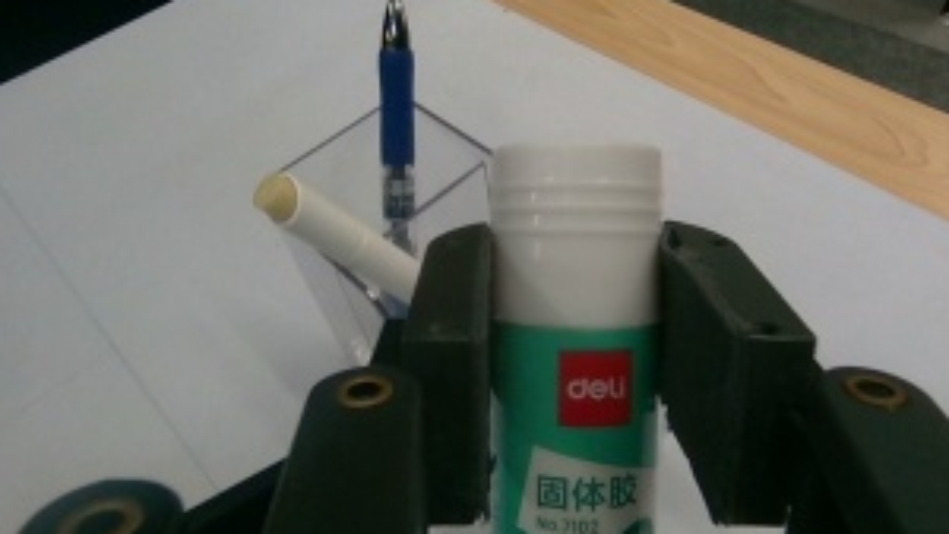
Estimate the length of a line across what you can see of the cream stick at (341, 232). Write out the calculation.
Actual size ~ 1.4 cm
Edge pixels: (324, 258), (353, 215)
Size in pixels = sqrt((353 - 324)**2 + (258 - 215)**2) = 52 px
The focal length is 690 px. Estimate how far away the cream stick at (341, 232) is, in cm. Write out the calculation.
Depth = focal length * actual size / size in pixels = 690 * 1.4 / 52 = 18.6 cm
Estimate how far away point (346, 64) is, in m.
0.426
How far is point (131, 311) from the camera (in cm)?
31.7
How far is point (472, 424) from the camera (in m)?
0.071
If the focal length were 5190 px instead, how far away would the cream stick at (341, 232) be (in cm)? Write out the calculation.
Depth = focal length * actual size / size in pixels = 5190 * 1.4 / 52 = 139.7 cm
